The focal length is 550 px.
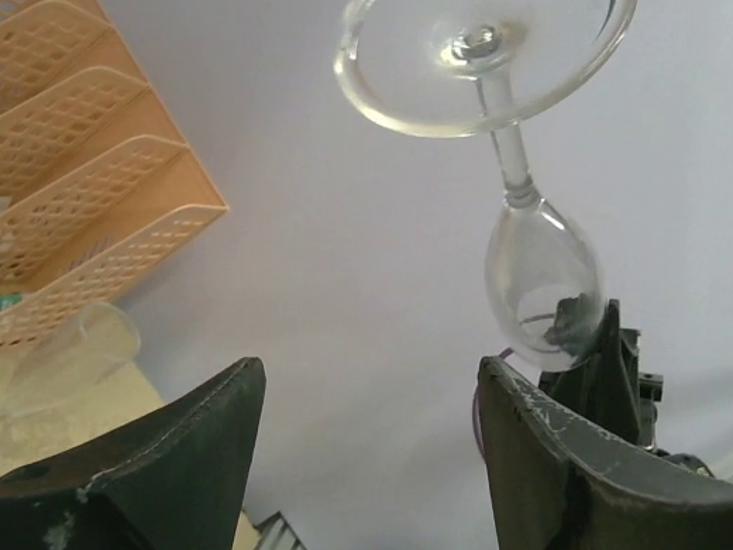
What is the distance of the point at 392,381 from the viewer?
0.733 meters

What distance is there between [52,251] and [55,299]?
11.6cm

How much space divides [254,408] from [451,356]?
23.50 inches

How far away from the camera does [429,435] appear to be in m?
0.736

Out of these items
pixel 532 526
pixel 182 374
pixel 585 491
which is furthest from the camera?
pixel 182 374

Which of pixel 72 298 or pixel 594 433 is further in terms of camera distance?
pixel 72 298

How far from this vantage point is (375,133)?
0.692 metres

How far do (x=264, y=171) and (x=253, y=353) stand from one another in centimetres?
24.8

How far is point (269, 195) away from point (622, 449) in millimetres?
677

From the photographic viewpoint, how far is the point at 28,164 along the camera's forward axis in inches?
23.73

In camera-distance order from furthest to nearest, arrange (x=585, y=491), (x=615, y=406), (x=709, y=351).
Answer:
(x=709, y=351) → (x=615, y=406) → (x=585, y=491)

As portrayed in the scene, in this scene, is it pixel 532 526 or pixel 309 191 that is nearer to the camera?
pixel 532 526

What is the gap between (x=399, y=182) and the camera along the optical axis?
69.5 cm

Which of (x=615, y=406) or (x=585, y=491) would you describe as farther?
(x=615, y=406)

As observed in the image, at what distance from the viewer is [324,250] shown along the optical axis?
725mm

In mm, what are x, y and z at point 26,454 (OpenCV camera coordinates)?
(-332, 176, 551)

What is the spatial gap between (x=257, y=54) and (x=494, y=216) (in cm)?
36.4

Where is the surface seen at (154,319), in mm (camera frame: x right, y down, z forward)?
(-298, 63, 790)

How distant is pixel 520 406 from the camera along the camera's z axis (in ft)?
0.342

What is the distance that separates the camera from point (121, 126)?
610 millimetres

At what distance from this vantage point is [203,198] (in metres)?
0.593

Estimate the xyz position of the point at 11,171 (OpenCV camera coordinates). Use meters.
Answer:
(-0.374, -0.109, 0.598)

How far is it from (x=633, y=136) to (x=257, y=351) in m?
0.563
